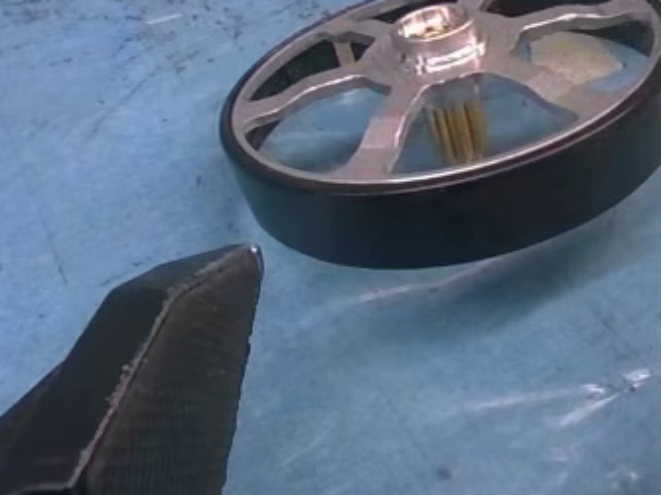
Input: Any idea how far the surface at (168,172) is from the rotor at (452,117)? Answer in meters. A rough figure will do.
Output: 0.06 m.
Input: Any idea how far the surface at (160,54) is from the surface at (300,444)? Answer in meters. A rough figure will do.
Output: 0.11 m.
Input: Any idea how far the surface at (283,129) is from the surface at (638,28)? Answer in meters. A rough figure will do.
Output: 0.07 m.
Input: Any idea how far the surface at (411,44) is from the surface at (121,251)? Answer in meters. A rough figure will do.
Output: 0.06 m.
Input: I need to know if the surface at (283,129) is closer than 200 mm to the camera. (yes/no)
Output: Yes.
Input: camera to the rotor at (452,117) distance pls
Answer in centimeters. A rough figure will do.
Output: 14 cm.
